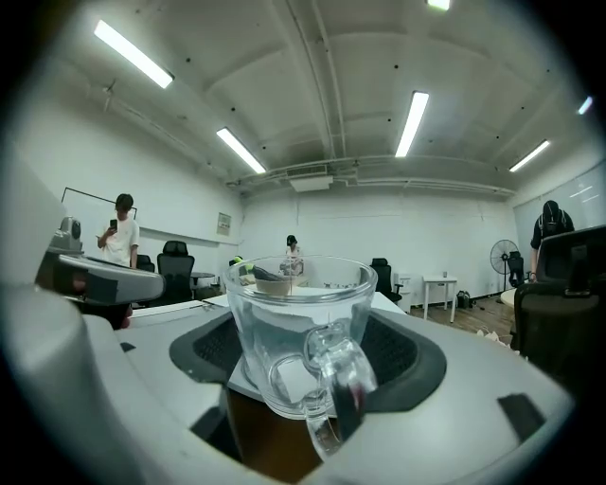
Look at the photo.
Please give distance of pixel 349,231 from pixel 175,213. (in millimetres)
Somewhere around 3851 mm.
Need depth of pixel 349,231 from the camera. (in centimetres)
That's 330.8 cm.
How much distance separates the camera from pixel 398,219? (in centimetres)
Approximately 299.0 cm.
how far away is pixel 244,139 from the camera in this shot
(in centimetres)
248.0 cm.
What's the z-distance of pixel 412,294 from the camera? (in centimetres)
Somewhere near 265.8 cm.
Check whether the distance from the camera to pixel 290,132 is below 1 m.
No
